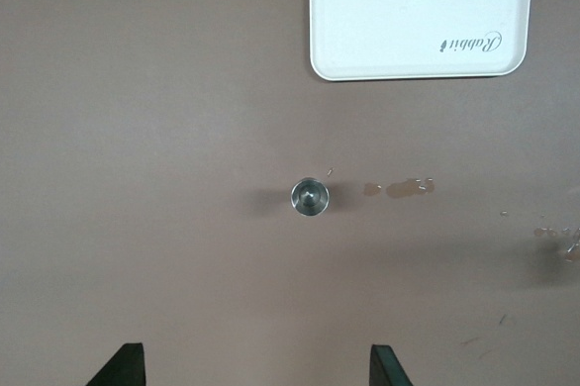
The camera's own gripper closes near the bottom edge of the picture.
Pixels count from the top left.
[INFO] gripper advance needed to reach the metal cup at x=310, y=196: 34.2 centimetres.
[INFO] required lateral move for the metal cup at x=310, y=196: Right.
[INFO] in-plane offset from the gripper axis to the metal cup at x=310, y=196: Right 4.7 centimetres / up 6.7 centimetres.
